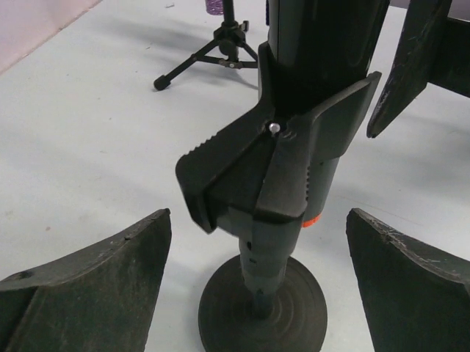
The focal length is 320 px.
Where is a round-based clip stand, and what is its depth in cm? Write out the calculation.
Pixel: (291, 331)
Edge pixels: (200, 303), (325, 303)
Size in pixels = 325 - 200 = 125 px
Actual size ≈ 10.7 cm
Depth = focal length × actual size / size in pixels = 320 × 10.7 / 125 = 27.4 cm
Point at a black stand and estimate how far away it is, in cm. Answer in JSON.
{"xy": [228, 39], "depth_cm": 40.6}
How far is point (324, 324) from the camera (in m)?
0.260
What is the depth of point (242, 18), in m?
0.544
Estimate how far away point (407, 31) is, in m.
0.201
